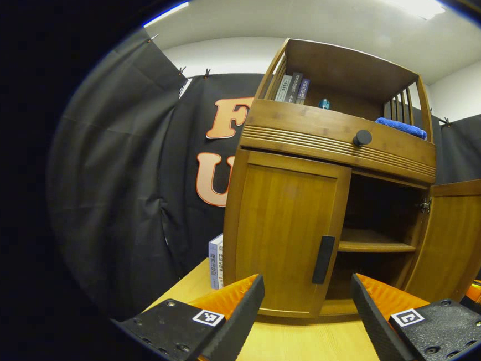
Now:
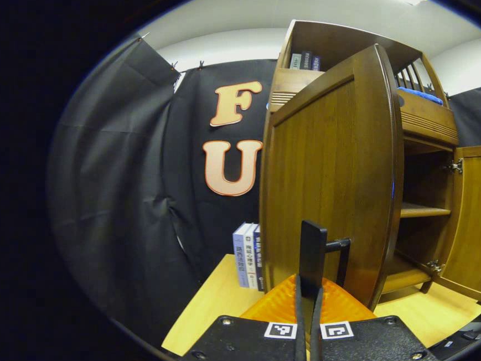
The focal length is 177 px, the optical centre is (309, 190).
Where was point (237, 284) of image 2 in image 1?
[209, 286]
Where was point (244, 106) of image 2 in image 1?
[238, 122]
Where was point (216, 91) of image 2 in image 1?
[216, 103]
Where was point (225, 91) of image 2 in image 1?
[224, 104]
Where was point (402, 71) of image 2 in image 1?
[397, 96]
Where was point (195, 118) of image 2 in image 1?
[195, 127]
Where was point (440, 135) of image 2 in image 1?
[413, 173]
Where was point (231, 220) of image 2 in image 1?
[215, 227]
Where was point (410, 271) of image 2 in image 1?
hidden
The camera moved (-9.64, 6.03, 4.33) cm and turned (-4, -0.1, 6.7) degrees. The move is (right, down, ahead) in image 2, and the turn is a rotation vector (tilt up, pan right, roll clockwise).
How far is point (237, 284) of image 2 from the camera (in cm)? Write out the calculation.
Match in image 1: (209, 286)
Lens distortion: too large to triangulate
Depth ≈ 54.3 cm
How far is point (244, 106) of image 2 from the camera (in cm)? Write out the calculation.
Match in image 1: (238, 122)
Lens distortion: too large to triangulate
Depth ≈ 80.2 cm
